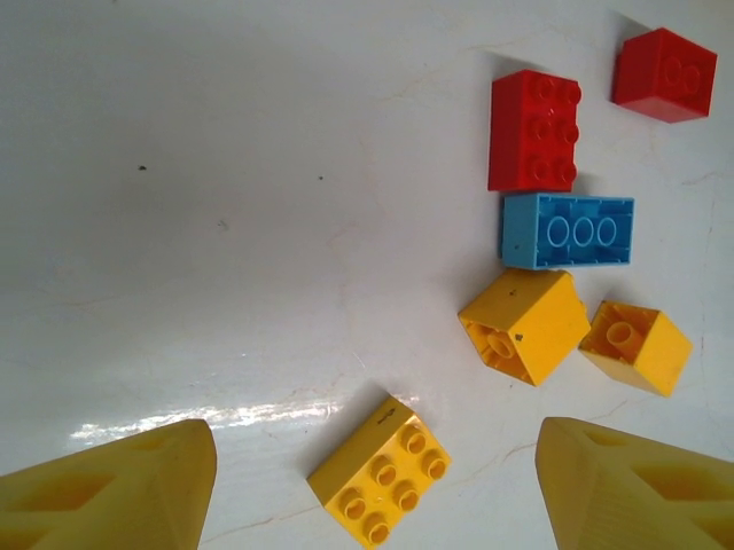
the yellow lego at (375, 478) width, estimated (centimetres) = 4.7
sensor-to-yellow lego at (375, 478) distance (centimetres) = 16.4
the yellow brick at (633, 343) camera depth (centimetres) = 22.3
